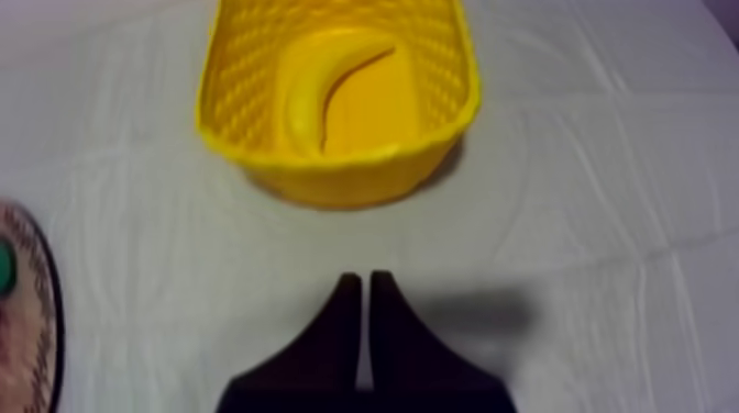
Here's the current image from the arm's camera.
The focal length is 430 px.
For the yellow basket at column 334, row 165 and the banana at column 312, row 92, which is farther from the camera?
Between the banana at column 312, row 92 and the yellow basket at column 334, row 165, the one that lies farther from the camera is the banana.
Camera distance of the surface at column 632, row 146?
The range from the camera to the surface at column 632, row 146 is 35.8 cm.
How much distance separates the camera from the surface at column 286, row 291?
The surface at column 286, row 291 appears at a camera distance of 30.5 cm.
Checking: how far is the surface at column 313, row 213 from my camera right now?
The camera sees the surface at column 313, row 213 at a depth of 32.8 cm.
need distance the yellow basket at column 334, row 165 to the surface at column 387, row 78
The surface at column 387, row 78 lies at a distance from the yellow basket at column 334, row 165 of about 17.6 cm.
Say how far the banana at column 312, row 92 is from the surface at column 712, row 314.
Measured in 3D, the distance from the banana at column 312, row 92 to the surface at column 712, row 314 is 41.7 cm.
Need depth of the surface at column 712, row 314 from the camera.
The camera is separated from the surface at column 712, row 314 by 29.8 cm.
